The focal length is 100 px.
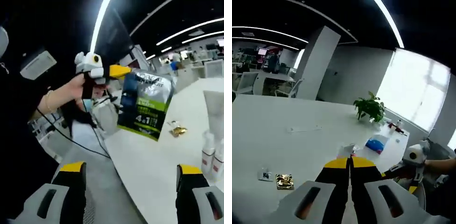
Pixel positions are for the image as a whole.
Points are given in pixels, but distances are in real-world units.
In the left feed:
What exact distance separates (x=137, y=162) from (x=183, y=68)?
9.932ft

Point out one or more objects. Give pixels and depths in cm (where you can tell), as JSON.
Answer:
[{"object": "pouch", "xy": [146, 104], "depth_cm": 19.8}, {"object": "tube", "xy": [216, 110]}, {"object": "table", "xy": [160, 166], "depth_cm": 24.7}, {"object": "gold packet", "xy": [178, 130], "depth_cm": 34.3}]

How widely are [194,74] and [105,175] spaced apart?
110.74 inches

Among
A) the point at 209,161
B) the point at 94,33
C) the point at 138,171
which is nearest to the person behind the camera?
the point at 209,161

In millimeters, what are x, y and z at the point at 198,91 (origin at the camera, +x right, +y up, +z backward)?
(638, 170, -551)

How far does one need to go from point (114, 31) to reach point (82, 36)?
8.266 feet

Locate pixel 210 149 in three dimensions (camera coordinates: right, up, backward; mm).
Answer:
(174, -67, -109)

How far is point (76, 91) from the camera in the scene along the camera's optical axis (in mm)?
299

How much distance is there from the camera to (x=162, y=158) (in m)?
0.27

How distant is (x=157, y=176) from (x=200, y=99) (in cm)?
53.2

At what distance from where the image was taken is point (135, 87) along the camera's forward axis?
20.3cm

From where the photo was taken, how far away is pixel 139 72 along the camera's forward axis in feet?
0.64

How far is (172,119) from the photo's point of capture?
0.44m

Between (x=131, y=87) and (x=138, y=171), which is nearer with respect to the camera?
(x=131, y=87)

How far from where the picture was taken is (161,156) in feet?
0.92

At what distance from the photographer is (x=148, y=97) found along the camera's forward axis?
19.3 cm

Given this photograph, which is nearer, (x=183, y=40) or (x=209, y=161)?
(x=209, y=161)

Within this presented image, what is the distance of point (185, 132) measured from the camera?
30.6 cm
